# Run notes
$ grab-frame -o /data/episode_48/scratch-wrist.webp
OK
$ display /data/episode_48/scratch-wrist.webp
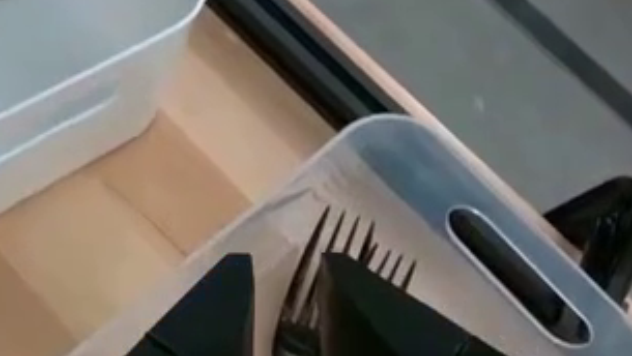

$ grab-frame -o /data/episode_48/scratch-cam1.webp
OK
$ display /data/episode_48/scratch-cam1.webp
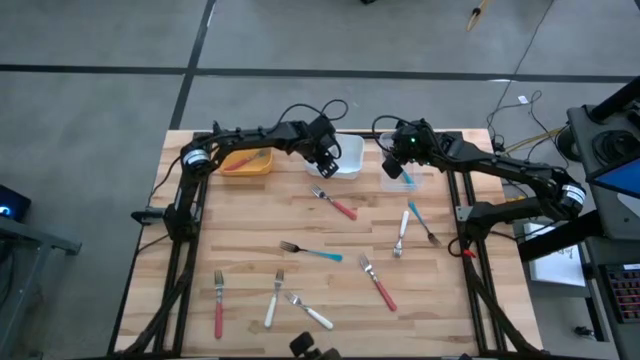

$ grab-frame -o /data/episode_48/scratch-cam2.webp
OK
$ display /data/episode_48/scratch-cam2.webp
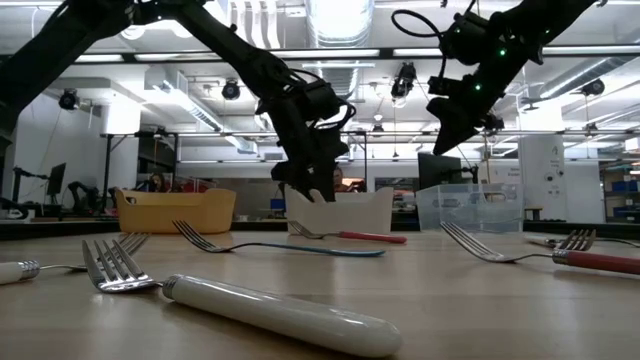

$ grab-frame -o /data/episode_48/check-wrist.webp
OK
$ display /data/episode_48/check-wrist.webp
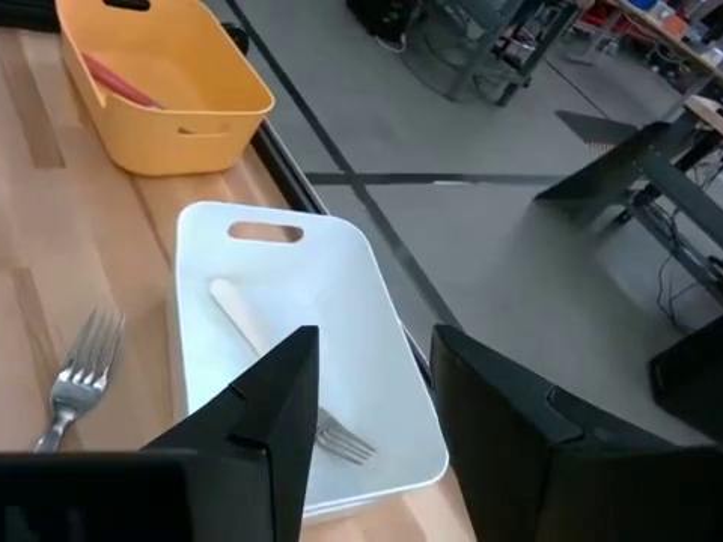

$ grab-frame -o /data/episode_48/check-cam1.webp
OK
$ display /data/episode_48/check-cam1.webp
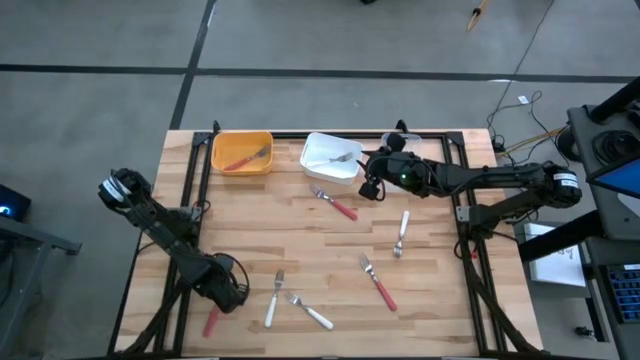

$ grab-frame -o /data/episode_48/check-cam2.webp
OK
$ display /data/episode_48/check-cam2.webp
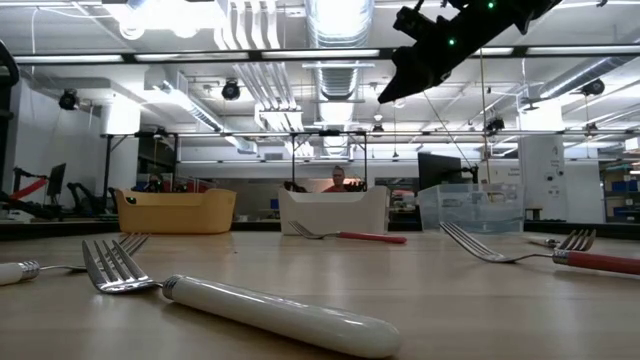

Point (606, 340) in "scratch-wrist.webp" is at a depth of 8.5 inches.
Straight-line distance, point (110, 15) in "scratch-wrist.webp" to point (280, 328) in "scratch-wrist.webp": 5.6 inches.
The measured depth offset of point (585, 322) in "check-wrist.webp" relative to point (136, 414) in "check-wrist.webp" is 74.8 inches.
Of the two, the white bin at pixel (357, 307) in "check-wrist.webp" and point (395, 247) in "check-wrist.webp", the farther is point (395, 247) in "check-wrist.webp".
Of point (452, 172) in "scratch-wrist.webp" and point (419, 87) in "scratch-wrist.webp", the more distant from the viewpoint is point (419, 87) in "scratch-wrist.webp".
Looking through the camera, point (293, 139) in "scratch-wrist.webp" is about 11.5 inches away.
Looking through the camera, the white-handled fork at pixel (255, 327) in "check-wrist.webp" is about 14.1 inches away.
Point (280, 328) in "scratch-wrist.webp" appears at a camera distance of 9.9 inches.
